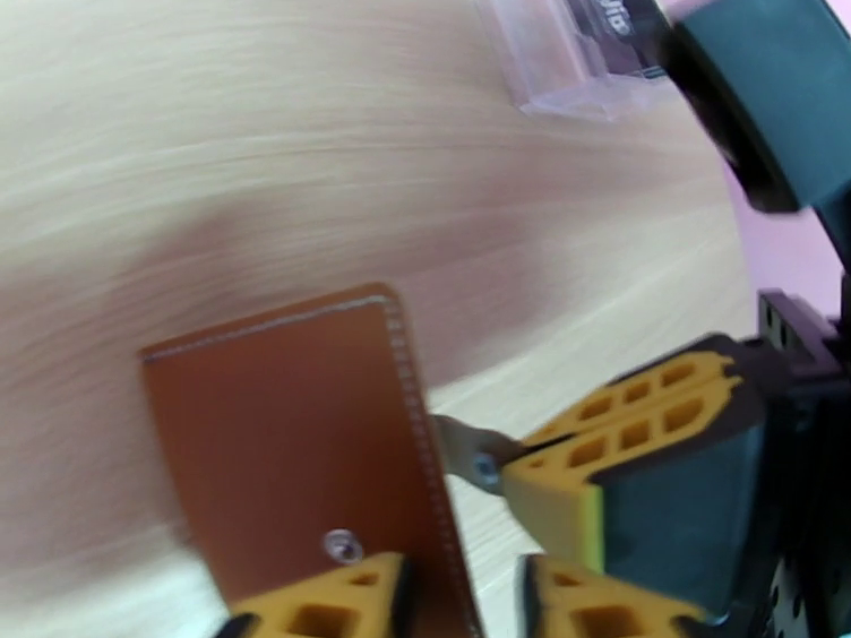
forward reach from fingertips to the credit cards @ (621, 29):
20 cm
the credit cards @ (621, 29) side relative to gripper (left/right):
right
Cam-frame end effector up/down to face the credit cards @ (621, 29):
up
